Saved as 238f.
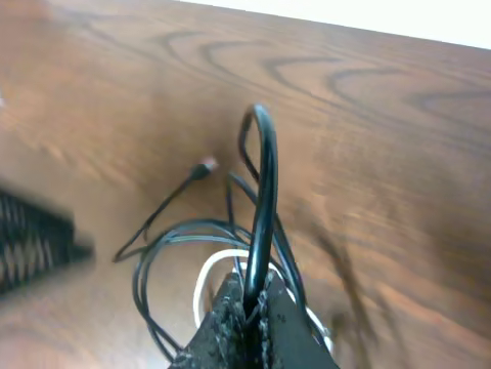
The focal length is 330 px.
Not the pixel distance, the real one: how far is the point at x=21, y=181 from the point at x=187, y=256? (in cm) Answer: 28.8 cm
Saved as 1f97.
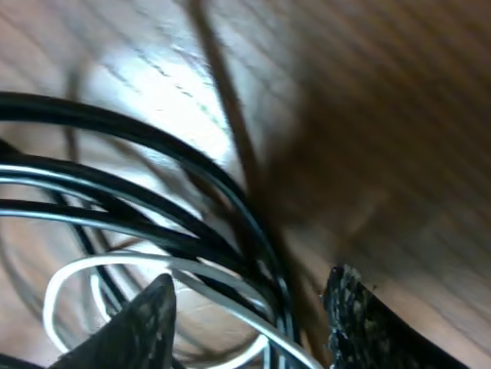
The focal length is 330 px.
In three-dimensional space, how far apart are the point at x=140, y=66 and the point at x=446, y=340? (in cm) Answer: 12.2 cm
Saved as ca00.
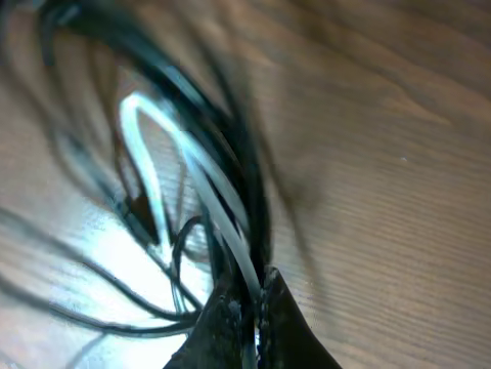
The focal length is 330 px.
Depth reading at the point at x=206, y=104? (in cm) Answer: 19.8 cm
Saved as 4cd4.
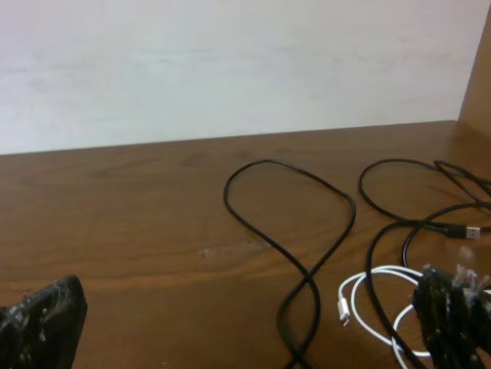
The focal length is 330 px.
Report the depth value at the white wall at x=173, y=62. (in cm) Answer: 54.8 cm
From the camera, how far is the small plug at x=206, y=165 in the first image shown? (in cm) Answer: 41.9 cm
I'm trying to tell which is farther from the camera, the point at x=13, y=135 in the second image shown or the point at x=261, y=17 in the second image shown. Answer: The point at x=13, y=135 in the second image shown
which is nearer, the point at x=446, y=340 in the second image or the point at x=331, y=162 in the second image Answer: The point at x=331, y=162 in the second image
